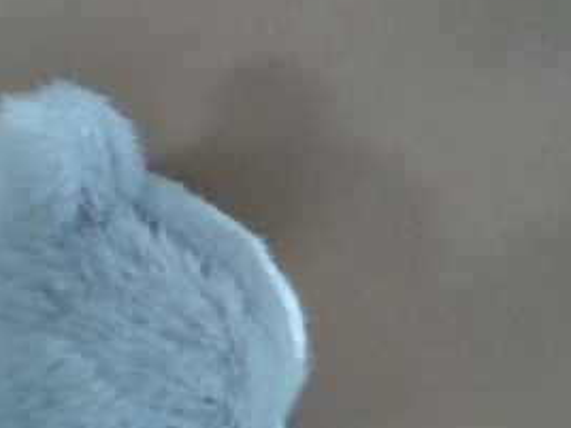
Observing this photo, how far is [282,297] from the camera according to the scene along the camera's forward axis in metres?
0.14

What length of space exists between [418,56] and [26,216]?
103mm

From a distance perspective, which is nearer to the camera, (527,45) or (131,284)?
(131,284)

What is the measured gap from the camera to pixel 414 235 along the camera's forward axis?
20.3cm

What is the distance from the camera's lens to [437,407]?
21.4 cm

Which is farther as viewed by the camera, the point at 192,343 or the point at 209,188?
the point at 209,188

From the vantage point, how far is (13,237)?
0.13m

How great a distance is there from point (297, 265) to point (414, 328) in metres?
0.03

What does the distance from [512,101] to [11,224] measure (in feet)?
0.39

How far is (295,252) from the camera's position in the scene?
203 mm

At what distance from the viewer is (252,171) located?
0.649 feet

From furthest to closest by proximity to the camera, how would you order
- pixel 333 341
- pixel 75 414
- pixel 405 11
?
pixel 333 341 > pixel 405 11 > pixel 75 414

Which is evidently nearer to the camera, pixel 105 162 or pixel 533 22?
pixel 105 162

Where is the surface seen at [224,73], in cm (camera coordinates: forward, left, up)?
(19.2, 1.4, 3.3)

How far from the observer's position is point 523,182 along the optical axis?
0.20 metres

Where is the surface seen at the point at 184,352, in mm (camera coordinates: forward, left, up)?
(125, 15, -21)

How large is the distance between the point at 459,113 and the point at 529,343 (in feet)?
0.19

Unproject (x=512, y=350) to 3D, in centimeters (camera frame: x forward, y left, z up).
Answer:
(21.0, -5.3, -3.2)

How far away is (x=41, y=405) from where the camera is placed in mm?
120

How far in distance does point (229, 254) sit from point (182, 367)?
0.066 feet

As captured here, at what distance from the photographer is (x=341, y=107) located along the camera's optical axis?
0.638 ft

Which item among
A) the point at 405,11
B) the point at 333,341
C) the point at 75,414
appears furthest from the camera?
the point at 333,341

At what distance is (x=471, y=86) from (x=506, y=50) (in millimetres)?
11
